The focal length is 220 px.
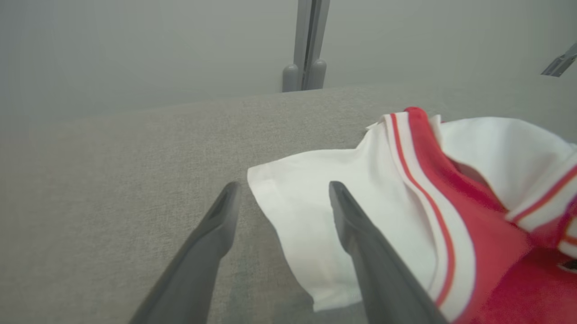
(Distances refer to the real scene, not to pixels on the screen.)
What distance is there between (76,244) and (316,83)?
22.00 inches

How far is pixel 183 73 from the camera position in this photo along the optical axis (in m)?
0.48

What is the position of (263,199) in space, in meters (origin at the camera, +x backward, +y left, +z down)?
(-0.153, 0.016, 0.028)

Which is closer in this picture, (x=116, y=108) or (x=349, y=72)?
(x=116, y=108)

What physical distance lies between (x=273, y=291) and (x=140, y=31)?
48.4 centimetres

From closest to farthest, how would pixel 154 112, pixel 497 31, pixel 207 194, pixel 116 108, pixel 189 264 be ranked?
pixel 189 264 → pixel 207 194 → pixel 154 112 → pixel 116 108 → pixel 497 31

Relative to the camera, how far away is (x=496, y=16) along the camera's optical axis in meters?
0.55

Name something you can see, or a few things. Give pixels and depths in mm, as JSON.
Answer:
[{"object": "sleeve", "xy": [297, 225], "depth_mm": 140}]

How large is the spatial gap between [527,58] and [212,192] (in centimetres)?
106.6

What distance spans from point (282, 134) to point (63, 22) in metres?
0.44

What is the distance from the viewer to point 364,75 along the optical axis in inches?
24.45

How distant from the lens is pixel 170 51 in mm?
439

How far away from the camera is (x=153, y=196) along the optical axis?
0.537 feet

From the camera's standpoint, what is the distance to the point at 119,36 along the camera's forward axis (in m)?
0.39

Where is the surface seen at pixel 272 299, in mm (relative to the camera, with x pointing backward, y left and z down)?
(-125, 8, 79)

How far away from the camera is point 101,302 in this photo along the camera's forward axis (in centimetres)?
11.9

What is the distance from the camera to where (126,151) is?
19.5 cm
